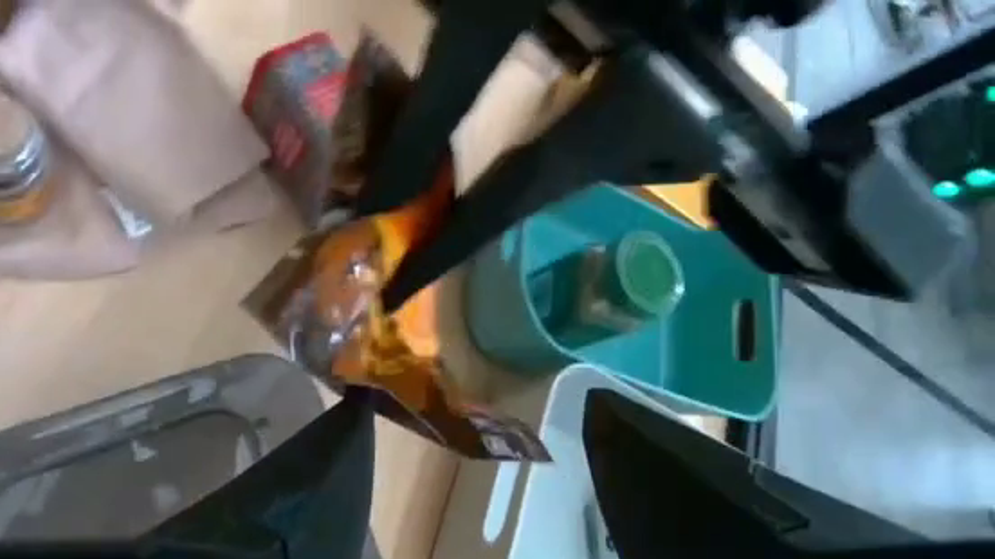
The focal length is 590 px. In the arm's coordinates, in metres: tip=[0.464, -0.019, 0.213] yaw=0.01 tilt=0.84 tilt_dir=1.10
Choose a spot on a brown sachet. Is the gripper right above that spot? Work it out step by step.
Brown sachet: pixel (359, 345)
Where the gripper would land: (416, 441)
Offset right in the picture ~ -0.014 m
Offset up in the picture ~ 0.019 m
Picture right, in the arm's axes = (cos(yaw), sin(yaw)) = (cos(0.01), sin(0.01)) = (1.000, 0.010)
Picture up, in the arm's axes = (-sin(yaw), cos(yaw)) = (-0.010, 1.000)
Move = offset right * picture right + offset up * picture up = -0.014 * (1.000, 0.010) + 0.019 * (-0.010, 1.000) = (-0.014, 0.019) m
New position = tip + move = (0.464, -0.019) + (-0.014, 0.019) = (0.450, 0.000) m
Length of the move = sqrt((-0.014)**2 + 0.019**2) = 0.024 m
Lined up (within 0.02 m)? 0.024 >= 0.02, so no
